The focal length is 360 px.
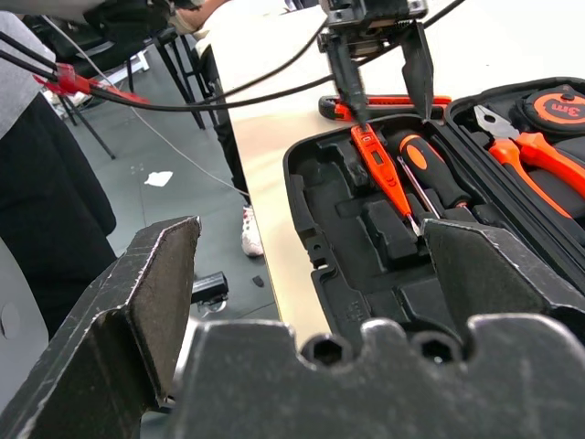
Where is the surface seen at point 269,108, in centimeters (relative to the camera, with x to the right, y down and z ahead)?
(-2.2, -12.6, 42.6)

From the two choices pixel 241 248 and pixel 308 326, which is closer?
pixel 308 326

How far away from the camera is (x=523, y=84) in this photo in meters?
0.325

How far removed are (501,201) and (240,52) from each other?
441mm

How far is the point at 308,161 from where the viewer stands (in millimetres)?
328

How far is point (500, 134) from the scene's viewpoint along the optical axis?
0.291m

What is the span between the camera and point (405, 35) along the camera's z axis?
0.283 metres

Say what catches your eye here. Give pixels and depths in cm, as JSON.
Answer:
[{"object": "orange utility knife", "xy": [389, 103], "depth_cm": 37.6}, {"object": "slim orange tester screwdriver", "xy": [382, 170], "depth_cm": 28.2}]

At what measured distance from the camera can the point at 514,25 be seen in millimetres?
468

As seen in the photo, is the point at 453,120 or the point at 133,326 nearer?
the point at 133,326

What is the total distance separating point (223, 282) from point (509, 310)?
1.031 metres

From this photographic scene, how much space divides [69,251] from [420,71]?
0.540 metres

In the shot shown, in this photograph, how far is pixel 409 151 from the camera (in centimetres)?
30.0

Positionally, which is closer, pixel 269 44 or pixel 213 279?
pixel 269 44

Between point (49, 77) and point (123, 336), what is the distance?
310 millimetres

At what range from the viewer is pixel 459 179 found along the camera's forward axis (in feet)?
0.907

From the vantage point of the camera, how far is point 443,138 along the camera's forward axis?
0.300m

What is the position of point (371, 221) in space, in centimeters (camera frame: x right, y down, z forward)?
(6.0, 0.4, 26.1)
